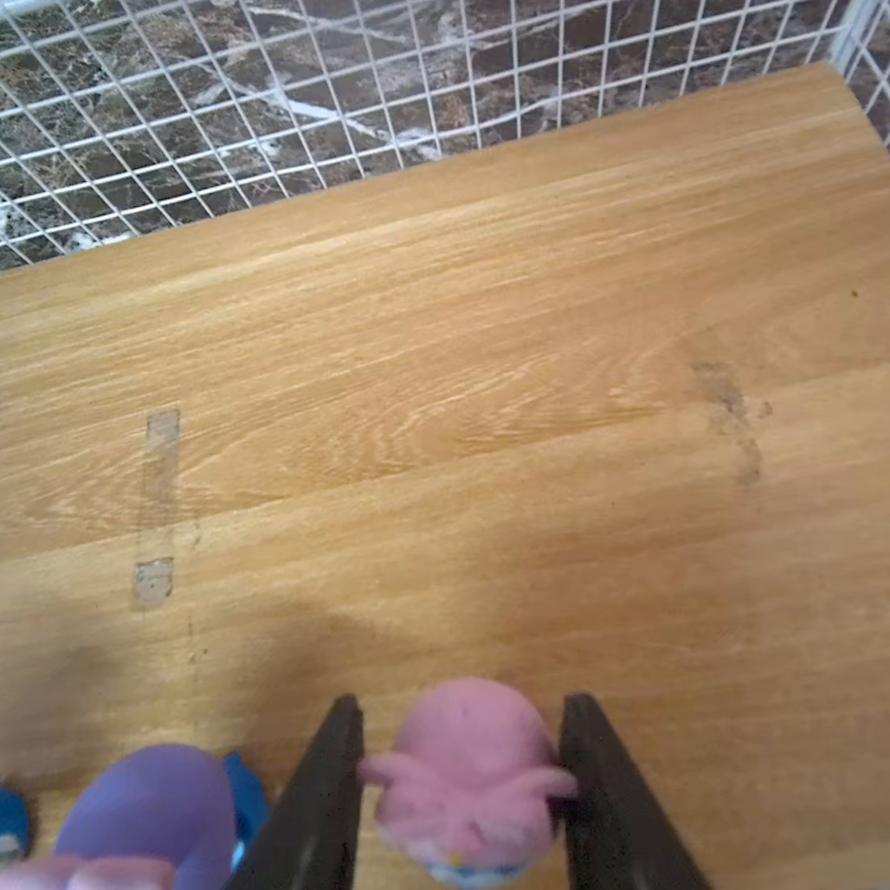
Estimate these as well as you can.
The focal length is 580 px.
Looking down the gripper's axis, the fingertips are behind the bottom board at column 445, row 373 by 3.3 in.
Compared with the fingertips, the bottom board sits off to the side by 0.2 in left.
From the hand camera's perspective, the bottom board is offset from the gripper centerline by 0.9 in up.
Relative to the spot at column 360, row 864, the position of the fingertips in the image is higher.
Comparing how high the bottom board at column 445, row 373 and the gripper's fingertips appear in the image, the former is higher.
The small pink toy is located 0.3 in from the end effector's fingertips.
